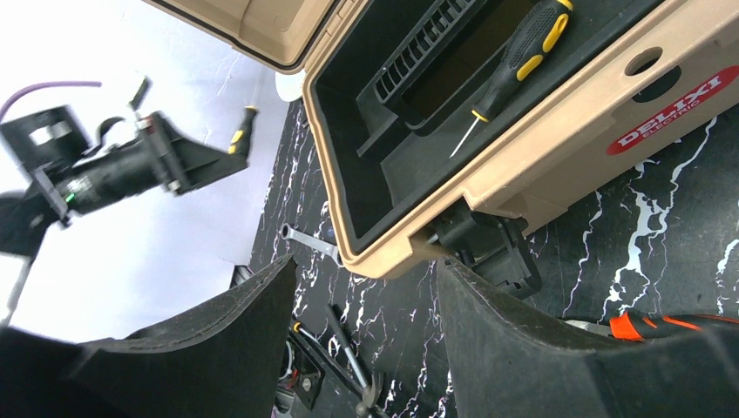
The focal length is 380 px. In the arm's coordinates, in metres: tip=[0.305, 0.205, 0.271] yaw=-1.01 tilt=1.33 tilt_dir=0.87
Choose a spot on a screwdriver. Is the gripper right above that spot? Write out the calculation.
Screwdriver: at (539, 30)
Going straight down, the gripper lands at: (605, 295)
Error right in the image ≈ 0.042 m, after correcting for the viewing angle (in raw pixels, the point is left of the landing spot)
Error up in the image ≈ 0.148 m
Image right, in the arm's axes = (cos(yaw), sin(yaw)) = (cos(-1.01), sin(-1.01)) = (0.532, -0.847)
Image up, in the arm's axes = (-sin(yaw), cos(yaw)) = (0.847, 0.532)
Move = error right * image right + error up * image up = 0.042 * (0.532, -0.847) + 0.148 * (0.847, 0.532) = (0.148, 0.043) m
New position = tip + move = (0.305, 0.205) + (0.148, 0.043) = (0.453, 0.248) m
Length of the move = sqrt(0.148^2 + 0.043^2) = 0.154 m
Lined up (within 0.02 m)? 0.154 >= 0.02, so no
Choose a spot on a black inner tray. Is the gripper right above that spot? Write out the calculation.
Black inner tray: at (389, 178)
Going straight down, the gripper lands at: (605, 295)
Error right in the image ≈ -0.117 m
Error up in the image ≈ 0.107 m
Image right, in the arm's axes = (cos(yaw), sin(yaw)) = (cos(-1.01), sin(-1.01)) = (0.532, -0.847)
Image up, in the arm's axes = (-sin(yaw), cos(yaw)) = (0.847, 0.532)
Move = error right * image right + error up * image up = -0.117 * (0.532, -0.847) + 0.107 * (0.847, 0.532) = (0.028, 0.156) m
New position = tip + move = (0.305, 0.205) + (0.028, 0.156) = (0.333, 0.361) m
Length of the move = sqrt(0.028^2 + 0.156^2) = 0.158 m
Lined up (within 0.02 m)? 0.158 >= 0.02, so no
